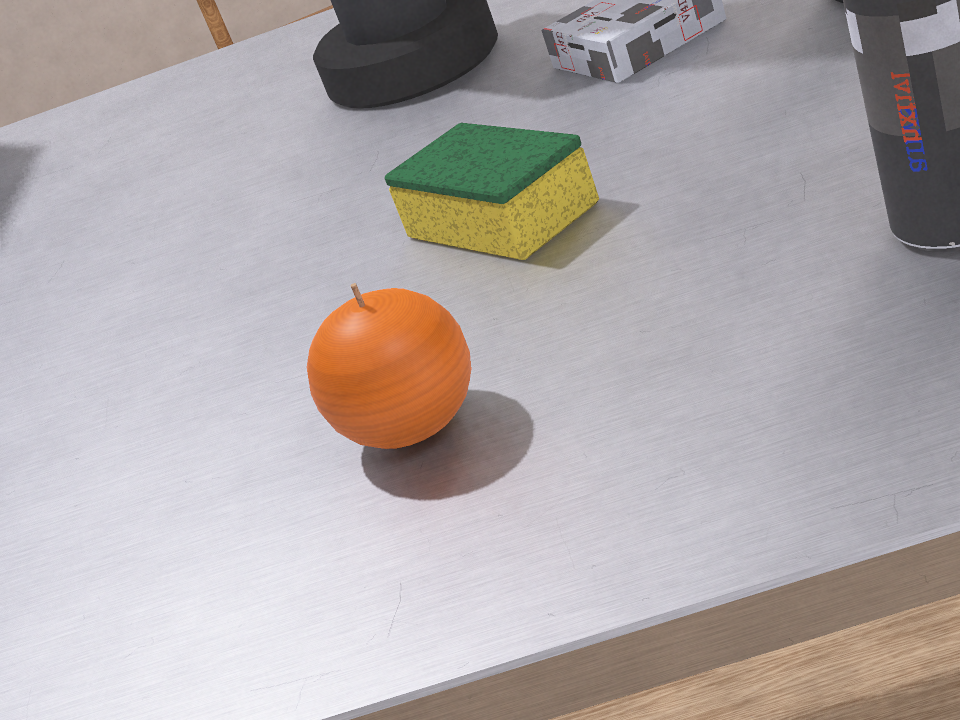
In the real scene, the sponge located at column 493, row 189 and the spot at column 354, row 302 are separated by 0.134 m, point to point.
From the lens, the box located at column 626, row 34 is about 0.854 m away.
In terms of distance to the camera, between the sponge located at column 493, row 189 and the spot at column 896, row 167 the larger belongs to the sponge located at column 493, row 189.
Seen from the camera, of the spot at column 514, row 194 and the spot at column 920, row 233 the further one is the spot at column 514, row 194.
